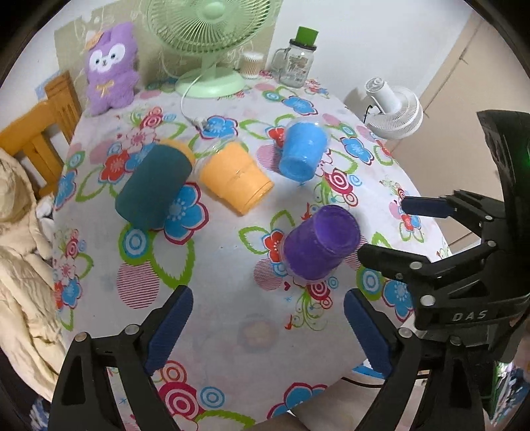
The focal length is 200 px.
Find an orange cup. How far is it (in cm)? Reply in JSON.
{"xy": [234, 177], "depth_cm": 21.6}
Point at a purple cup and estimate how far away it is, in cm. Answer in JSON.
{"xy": [320, 242], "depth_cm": 17.5}
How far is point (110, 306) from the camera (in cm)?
17.4
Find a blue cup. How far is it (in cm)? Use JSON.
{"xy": [303, 150], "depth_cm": 25.9}
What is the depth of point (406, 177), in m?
0.393
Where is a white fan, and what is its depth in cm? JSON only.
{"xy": [394, 109], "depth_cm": 60.2}
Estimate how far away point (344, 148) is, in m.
0.371
